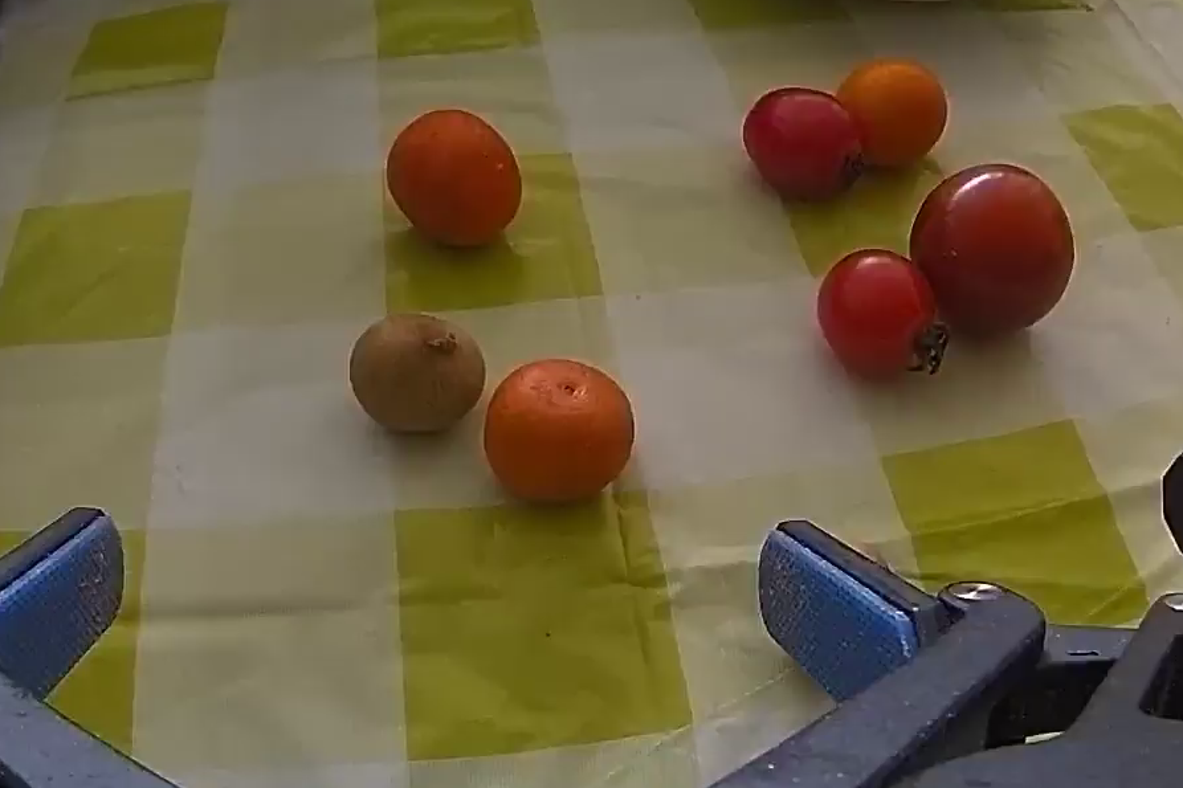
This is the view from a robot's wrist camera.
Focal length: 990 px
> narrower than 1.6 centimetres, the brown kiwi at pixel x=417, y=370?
No.
